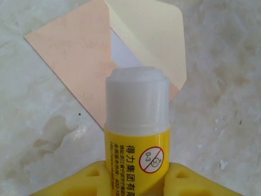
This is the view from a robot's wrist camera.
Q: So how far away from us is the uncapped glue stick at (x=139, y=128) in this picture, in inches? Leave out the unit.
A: 3
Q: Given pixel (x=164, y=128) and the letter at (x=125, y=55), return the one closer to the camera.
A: pixel (x=164, y=128)
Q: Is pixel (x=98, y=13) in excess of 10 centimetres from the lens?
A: yes
